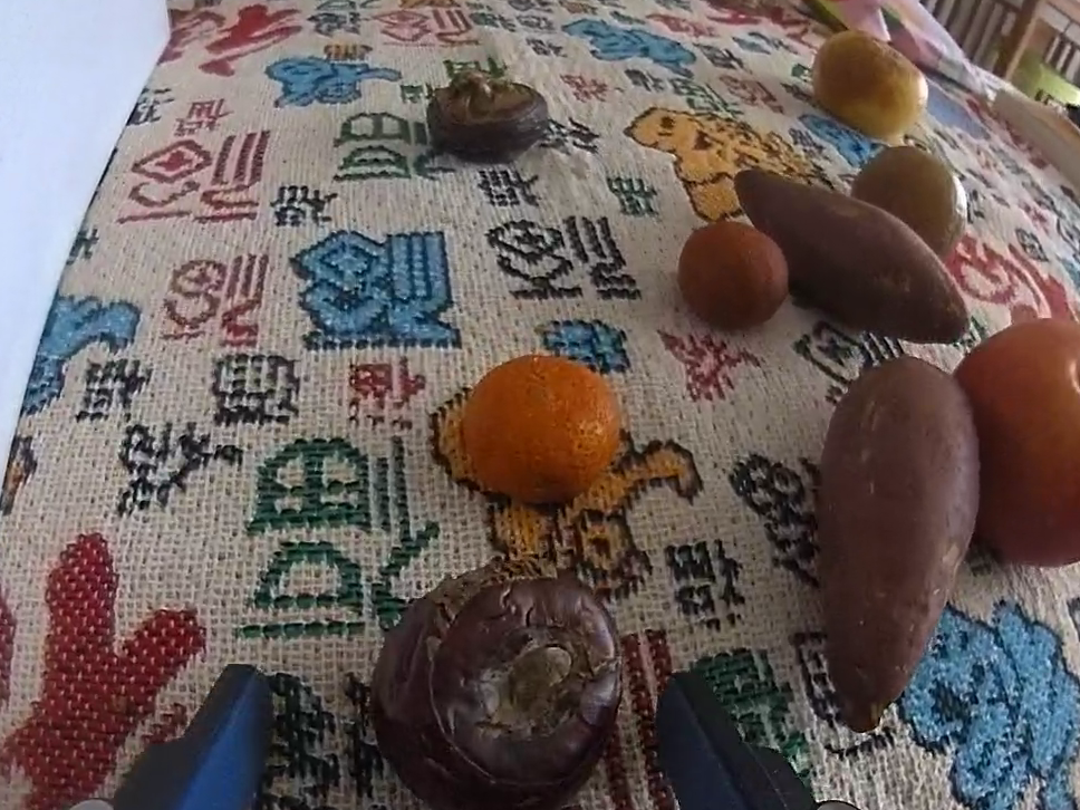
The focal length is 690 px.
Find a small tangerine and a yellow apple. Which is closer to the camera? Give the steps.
Small tangerine: pixel (541, 431), depth ~ 13.5 cm
Yellow apple: pixel (867, 79), depth ~ 26.0 cm
Depths: 13.5 < 26.0
Closer: small tangerine
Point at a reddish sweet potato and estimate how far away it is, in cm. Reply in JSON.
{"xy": [893, 532], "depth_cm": 11.6}
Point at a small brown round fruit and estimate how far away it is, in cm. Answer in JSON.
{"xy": [730, 273], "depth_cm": 17.0}
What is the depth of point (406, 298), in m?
0.182
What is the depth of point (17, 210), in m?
0.145
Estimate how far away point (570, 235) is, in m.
0.202
